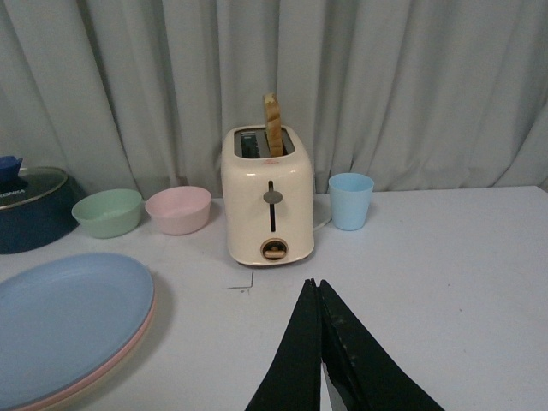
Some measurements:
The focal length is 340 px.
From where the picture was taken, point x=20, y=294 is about 18 inches away.
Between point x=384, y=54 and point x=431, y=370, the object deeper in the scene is point x=384, y=54.
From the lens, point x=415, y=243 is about 22 inches away.
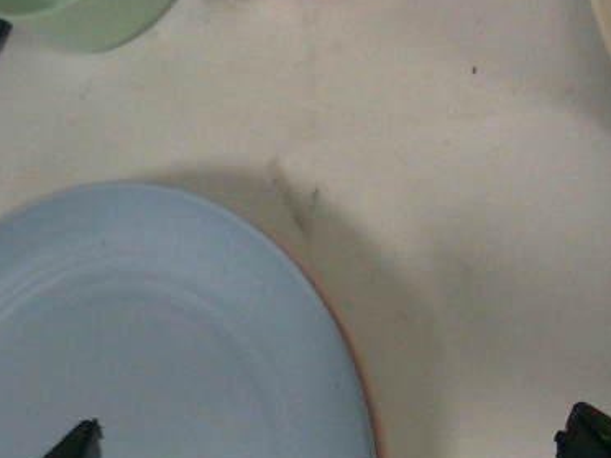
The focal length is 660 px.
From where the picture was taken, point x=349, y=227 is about 10 inches away.
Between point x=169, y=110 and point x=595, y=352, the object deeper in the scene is point x=169, y=110.
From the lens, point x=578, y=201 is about 9 inches away.
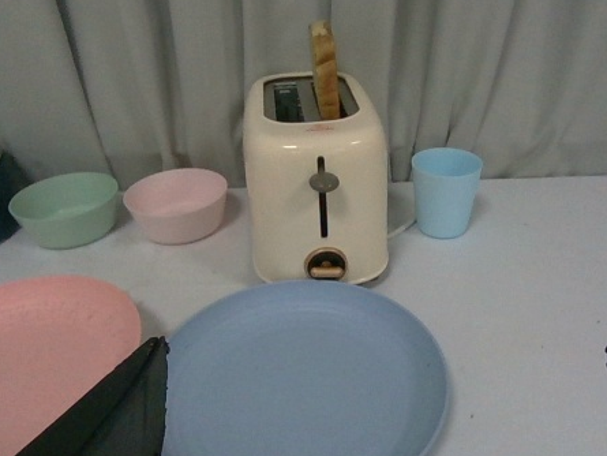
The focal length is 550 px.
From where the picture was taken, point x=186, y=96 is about 26 inches away.
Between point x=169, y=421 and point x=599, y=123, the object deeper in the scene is point x=599, y=123.
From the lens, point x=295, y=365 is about 18 inches away.
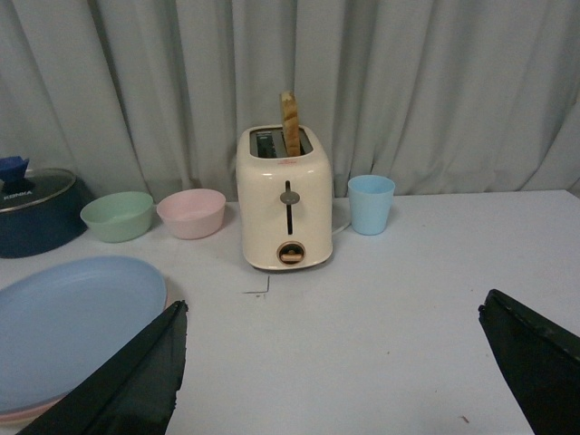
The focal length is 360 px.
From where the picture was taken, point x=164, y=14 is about 21 inches away.
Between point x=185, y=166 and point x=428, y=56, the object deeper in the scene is point x=185, y=166.
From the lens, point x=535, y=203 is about 28 inches away.
